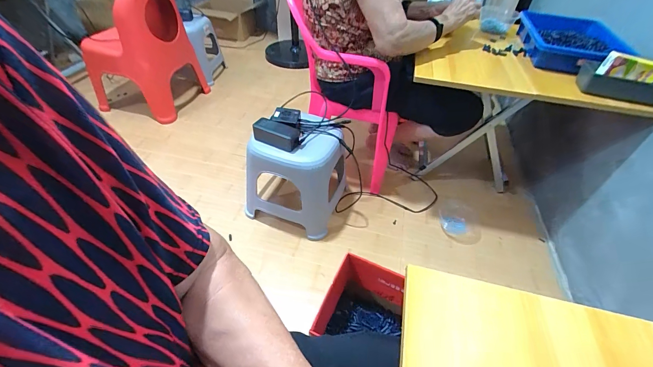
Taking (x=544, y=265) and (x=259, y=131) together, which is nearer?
(x=259, y=131)

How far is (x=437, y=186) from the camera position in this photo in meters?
1.220

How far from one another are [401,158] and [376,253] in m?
0.522

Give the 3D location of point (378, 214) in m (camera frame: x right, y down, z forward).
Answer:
(0.190, 0.113, 1.086)

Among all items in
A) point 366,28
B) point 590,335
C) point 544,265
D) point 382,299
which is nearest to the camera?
point 590,335

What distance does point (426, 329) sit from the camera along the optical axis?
37.6cm

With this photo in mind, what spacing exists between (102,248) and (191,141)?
132.3 centimetres

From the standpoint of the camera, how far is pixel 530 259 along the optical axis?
0.975 m

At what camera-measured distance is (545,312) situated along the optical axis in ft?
1.168

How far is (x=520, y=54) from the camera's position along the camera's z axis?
91.2cm

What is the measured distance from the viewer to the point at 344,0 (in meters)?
0.775

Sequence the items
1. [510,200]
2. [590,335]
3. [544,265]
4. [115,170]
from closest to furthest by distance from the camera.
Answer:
[115,170], [590,335], [544,265], [510,200]

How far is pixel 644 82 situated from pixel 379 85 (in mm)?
635

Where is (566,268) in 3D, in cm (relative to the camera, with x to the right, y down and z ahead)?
(75.7, 26.7, 93.1)

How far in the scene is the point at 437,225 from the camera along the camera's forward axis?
3.486ft

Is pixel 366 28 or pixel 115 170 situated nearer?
pixel 115 170

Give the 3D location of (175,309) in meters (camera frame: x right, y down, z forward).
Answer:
(-0.125, 0.104, 0.245)

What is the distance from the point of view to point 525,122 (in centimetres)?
121.3

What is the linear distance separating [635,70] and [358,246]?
84.2 cm

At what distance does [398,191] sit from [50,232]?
1.124m

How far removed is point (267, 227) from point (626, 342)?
879mm

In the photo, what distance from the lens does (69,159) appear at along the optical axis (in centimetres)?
14.9

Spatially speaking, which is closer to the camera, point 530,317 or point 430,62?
point 530,317
